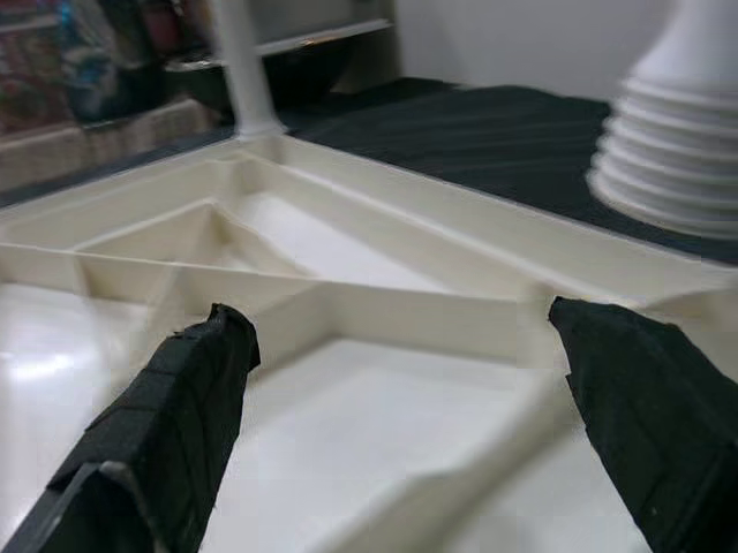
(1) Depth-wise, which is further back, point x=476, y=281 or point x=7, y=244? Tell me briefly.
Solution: I'd go with point x=7, y=244.
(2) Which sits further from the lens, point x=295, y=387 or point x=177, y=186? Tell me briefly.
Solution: Point x=177, y=186 is deeper.
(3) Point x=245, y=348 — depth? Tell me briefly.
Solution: Roughly 9.8 cm.
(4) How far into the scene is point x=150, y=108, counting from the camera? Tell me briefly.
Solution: The depth is 93.9 cm.
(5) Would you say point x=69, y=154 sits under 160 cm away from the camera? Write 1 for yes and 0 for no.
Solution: 1
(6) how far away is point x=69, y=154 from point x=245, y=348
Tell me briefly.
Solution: Best guess: 99.1 cm.
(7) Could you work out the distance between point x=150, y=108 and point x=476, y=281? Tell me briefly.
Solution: It's about 92.4 cm.
